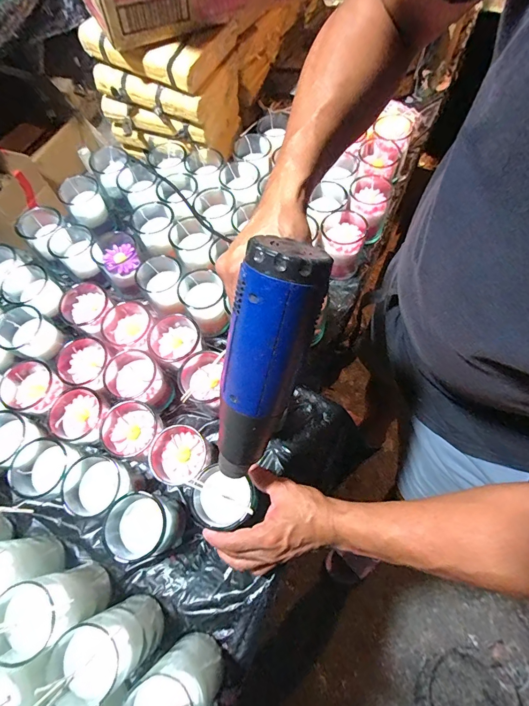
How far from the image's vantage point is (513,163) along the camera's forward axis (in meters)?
0.23

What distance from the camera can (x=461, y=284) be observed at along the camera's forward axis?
278mm

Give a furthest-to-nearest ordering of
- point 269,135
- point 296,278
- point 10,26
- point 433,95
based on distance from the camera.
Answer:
point 10,26 → point 433,95 → point 269,135 → point 296,278

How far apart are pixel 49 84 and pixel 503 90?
7.125ft

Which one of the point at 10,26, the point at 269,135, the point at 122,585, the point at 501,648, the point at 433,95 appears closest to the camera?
the point at 122,585

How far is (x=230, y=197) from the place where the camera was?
0.64 metres

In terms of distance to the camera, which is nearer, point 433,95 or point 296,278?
point 296,278

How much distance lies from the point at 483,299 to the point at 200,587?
1.497 ft

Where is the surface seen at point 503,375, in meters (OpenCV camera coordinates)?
(0.186, 0.018, 0.275)

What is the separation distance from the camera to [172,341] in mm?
508

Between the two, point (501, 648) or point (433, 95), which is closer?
point (433, 95)

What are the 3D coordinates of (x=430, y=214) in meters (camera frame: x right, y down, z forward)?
(0.140, -0.116, 0.297)

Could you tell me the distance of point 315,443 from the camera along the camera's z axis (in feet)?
1.71

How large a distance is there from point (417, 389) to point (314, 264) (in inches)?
11.93

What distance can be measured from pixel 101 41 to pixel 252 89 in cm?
29.4

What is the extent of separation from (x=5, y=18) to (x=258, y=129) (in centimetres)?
112.5

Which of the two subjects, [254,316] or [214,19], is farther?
[214,19]

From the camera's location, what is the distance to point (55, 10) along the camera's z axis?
121.6cm

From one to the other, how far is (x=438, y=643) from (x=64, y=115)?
2751 mm

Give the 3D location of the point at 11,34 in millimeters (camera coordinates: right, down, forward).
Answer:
(-809, -1021, 1131)

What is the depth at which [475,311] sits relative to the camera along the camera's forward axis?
0.27 meters

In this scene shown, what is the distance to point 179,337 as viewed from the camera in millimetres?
512

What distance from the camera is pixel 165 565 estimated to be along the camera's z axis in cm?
46.1
